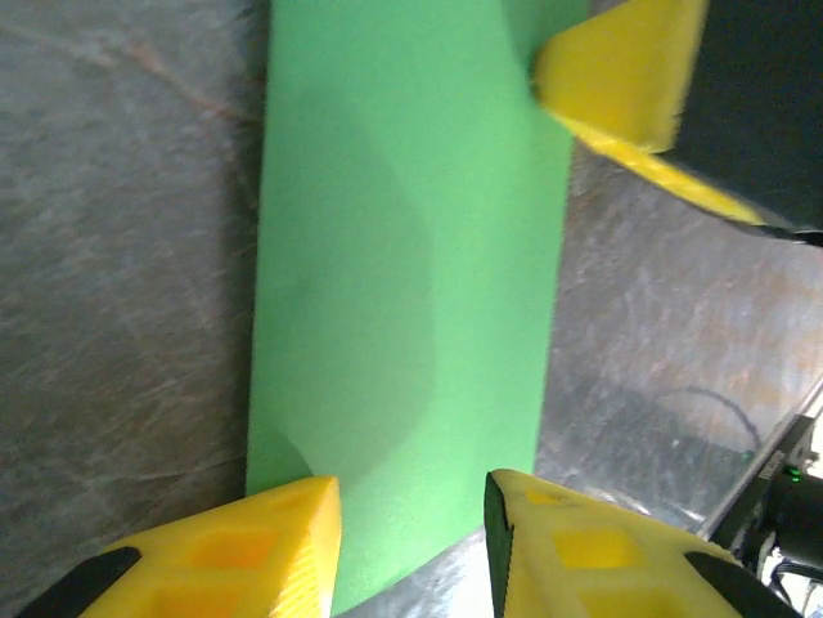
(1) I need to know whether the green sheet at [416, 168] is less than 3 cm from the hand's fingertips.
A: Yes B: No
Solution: B
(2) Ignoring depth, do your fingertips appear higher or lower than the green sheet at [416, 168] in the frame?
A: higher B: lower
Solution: B
